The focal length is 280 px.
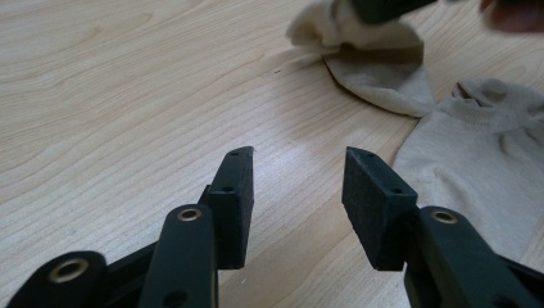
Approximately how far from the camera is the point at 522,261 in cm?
14.6

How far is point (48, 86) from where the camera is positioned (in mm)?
180

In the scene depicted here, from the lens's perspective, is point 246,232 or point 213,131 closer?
point 246,232

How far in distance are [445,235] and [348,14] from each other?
0.154 metres

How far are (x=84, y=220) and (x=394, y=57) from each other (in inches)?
9.35

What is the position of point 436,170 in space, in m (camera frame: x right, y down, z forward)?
(0.103, 0.010, 0.172)

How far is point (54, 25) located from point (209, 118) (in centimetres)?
15.4

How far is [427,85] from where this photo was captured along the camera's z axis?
213 mm

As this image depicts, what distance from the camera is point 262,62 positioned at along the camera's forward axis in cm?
21.2

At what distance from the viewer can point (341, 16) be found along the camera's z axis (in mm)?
176

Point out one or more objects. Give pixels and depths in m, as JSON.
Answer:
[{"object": "flat sock", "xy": [474, 148], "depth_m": 0.184}]

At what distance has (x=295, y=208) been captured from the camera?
0.493 ft

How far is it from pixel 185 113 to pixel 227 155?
0.312ft

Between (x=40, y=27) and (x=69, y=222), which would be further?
(x=40, y=27)

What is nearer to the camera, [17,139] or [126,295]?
[126,295]

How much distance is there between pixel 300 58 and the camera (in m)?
0.219

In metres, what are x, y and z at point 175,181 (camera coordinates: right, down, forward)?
(-0.053, 0.015, 0.153)

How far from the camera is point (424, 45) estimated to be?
0.748ft
